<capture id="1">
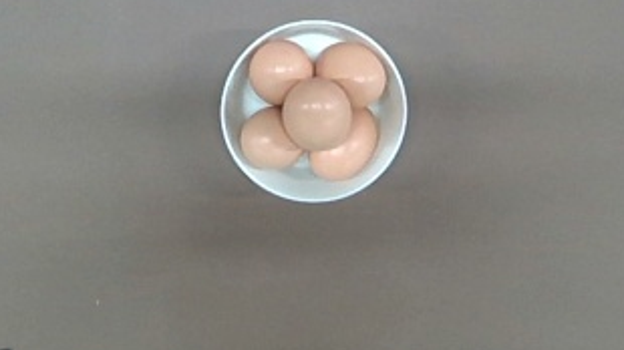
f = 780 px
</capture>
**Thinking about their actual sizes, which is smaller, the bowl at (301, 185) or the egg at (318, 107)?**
egg

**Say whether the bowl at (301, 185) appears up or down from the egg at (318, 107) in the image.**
down

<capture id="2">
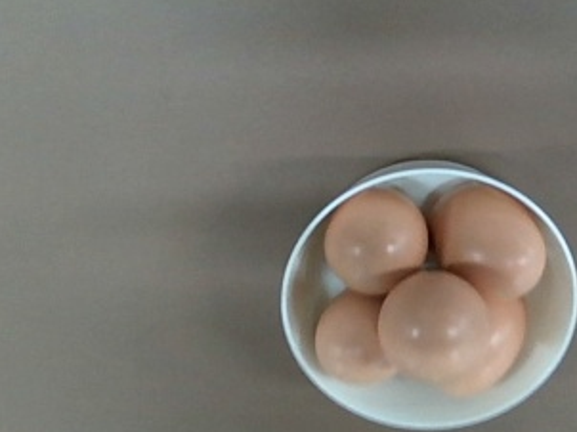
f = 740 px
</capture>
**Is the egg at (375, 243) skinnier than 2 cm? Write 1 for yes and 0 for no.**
0

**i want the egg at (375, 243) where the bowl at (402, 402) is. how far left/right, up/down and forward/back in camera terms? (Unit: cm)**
1.1 right, 7.2 down and 4.5 forward

